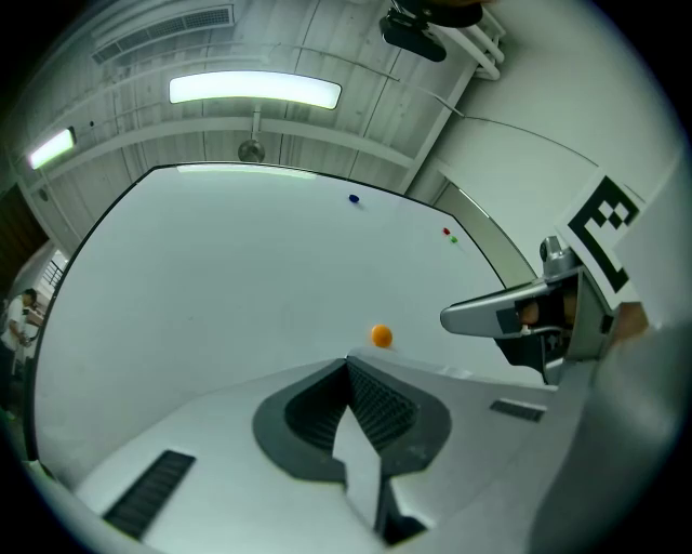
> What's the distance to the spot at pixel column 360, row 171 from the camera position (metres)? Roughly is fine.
1.47 metres
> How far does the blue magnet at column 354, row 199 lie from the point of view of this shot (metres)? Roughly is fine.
0.39 metres
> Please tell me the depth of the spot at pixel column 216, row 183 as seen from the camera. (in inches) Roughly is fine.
11 inches
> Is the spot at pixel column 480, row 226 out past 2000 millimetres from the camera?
No
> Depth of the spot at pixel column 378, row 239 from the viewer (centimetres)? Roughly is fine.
33 centimetres
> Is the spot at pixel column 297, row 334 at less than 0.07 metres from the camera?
No
